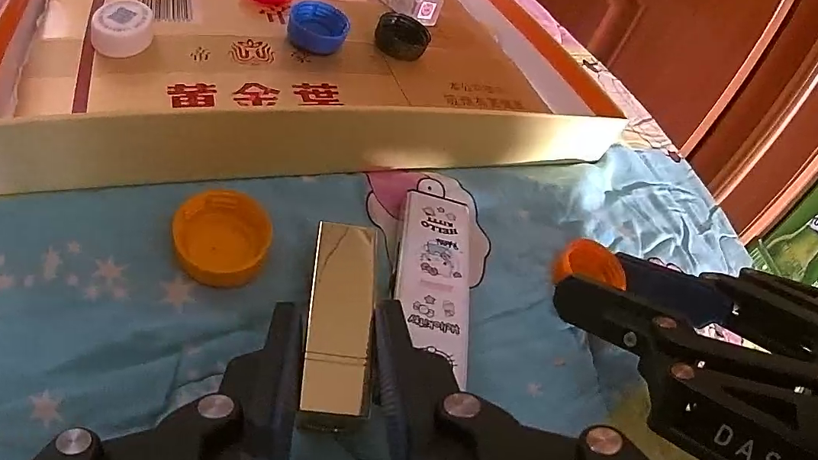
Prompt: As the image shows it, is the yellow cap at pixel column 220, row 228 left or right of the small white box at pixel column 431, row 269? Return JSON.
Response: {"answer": "left"}

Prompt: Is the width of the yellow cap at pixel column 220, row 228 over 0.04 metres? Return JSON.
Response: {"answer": false}

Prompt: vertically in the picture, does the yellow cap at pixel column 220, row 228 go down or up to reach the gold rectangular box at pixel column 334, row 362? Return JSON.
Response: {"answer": "down"}

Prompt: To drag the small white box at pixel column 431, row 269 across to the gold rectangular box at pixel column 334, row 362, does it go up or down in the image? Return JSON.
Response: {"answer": "down"}

